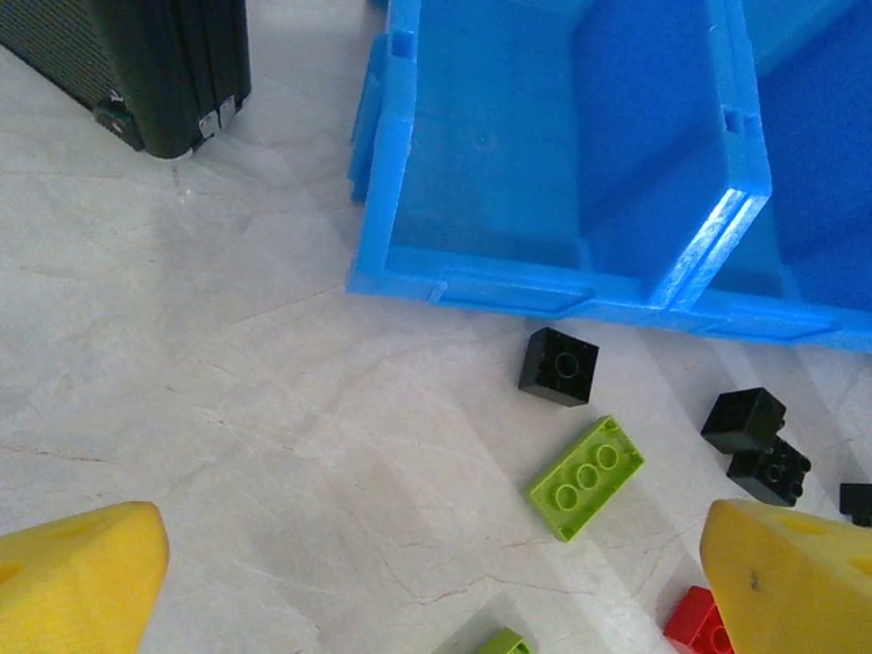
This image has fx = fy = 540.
Operator: In gripper-forward terms, how far away is the black lego from the tips?
Robot: about 0.169 meters
Operator: distance left right from fingers to the black lego?
Robot: 0.065 meters to the right
